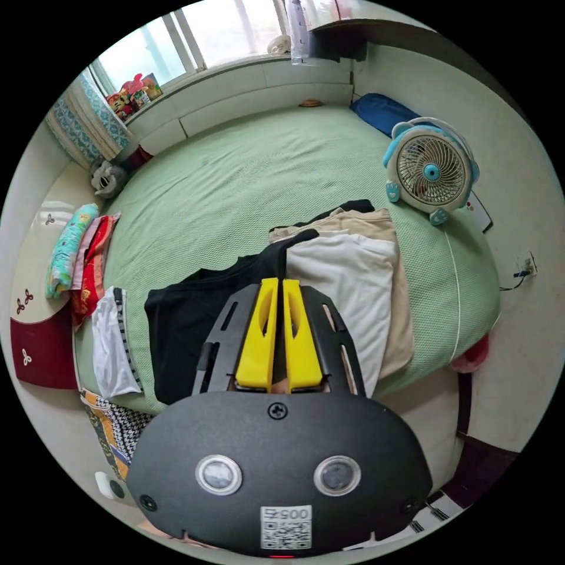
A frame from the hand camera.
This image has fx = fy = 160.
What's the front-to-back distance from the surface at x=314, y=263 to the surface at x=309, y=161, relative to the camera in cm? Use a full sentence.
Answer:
Along the viewing axis, the surface at x=309, y=161 lies beyond the surface at x=314, y=263 by 28.8 cm.
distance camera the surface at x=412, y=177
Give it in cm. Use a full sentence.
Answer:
In camera coordinates, the surface at x=412, y=177 has a depth of 39.7 cm.
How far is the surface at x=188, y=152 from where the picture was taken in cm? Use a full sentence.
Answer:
In camera coordinates, the surface at x=188, y=152 has a depth of 86.4 cm.
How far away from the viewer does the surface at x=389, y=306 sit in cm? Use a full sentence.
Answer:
The z-distance from the camera to the surface at x=389, y=306 is 32.1 cm.
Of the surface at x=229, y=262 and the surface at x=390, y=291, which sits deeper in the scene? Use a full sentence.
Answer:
As for the surface at x=229, y=262 and the surface at x=390, y=291, the farther away is the surface at x=229, y=262.
